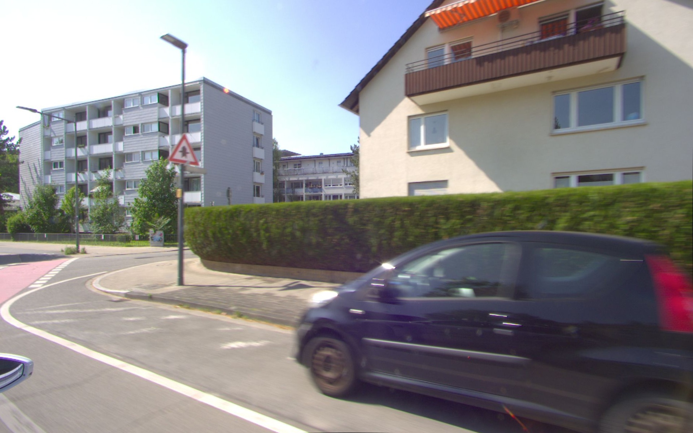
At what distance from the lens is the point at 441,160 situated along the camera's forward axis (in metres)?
14.6

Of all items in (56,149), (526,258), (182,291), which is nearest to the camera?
(526,258)

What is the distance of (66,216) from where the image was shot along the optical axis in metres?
34.2

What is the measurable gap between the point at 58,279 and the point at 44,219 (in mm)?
30122

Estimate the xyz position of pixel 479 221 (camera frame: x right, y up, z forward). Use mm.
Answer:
(2474, 28, 6617)

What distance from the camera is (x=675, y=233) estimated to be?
203 inches

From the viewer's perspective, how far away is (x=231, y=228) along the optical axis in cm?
998

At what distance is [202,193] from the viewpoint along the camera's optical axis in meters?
32.7

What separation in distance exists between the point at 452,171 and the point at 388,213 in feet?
25.9

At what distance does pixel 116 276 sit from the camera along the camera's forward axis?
35.9ft

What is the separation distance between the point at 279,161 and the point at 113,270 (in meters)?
54.4

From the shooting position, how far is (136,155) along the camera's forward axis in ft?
119

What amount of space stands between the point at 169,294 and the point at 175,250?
1515 cm

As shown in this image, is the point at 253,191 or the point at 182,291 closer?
the point at 182,291

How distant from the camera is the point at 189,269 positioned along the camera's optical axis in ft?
38.4

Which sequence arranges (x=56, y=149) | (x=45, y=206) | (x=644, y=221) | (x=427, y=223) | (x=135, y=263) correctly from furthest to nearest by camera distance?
(x=56, y=149) > (x=45, y=206) > (x=135, y=263) > (x=427, y=223) > (x=644, y=221)

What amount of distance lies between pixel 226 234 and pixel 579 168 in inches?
462

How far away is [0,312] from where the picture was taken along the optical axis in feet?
20.8

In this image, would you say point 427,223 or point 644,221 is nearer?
point 644,221

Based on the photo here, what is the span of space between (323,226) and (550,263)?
6.08m

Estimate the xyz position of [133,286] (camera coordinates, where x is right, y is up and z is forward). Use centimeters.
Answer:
(-542, -154, 897)

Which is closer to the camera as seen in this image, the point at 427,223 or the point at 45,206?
the point at 427,223

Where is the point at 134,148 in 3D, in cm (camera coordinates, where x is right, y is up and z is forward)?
(-2159, 725, 3598)
